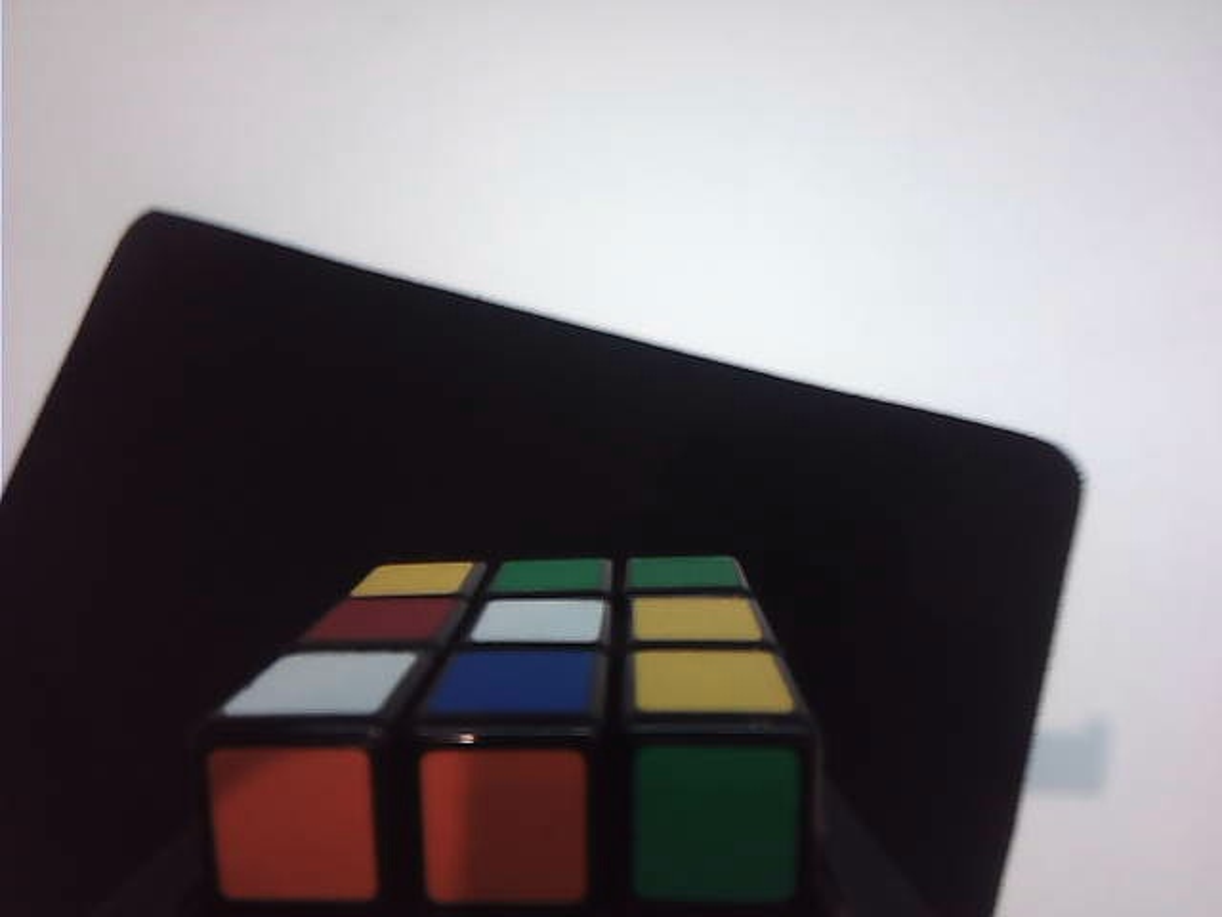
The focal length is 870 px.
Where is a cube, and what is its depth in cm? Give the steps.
Position in the image: (302, 803)
Edges: (204, 774), (393, 779)
Span in the image = √((393 − 204)² + (779 − 774)²) = 189 px
Actual span ≈ 1.7 cm
Depth = focal length × actual span ÷ span in the image = 870 × 1.7 ÷ 189 = 7.8 cm
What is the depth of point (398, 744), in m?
0.081
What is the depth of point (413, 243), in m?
0.330
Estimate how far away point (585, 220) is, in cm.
32.2
